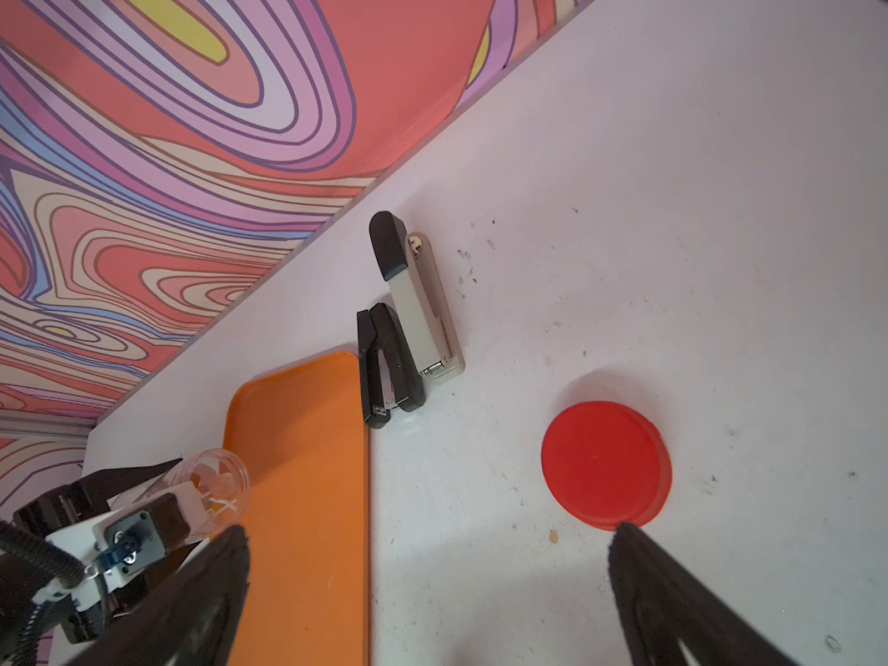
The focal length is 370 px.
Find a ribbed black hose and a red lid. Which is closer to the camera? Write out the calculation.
Ribbed black hose: pixel (53, 553), depth ≈ 19.9 cm
Red lid: pixel (608, 468), depth ≈ 22.0 cm
Comparison: 19.9 < 22.0
Closer: ribbed black hose
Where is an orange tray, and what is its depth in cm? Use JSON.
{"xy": [297, 431], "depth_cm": 40.9}
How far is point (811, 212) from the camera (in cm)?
22.6
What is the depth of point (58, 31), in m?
0.317
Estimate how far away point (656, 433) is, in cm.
22.2
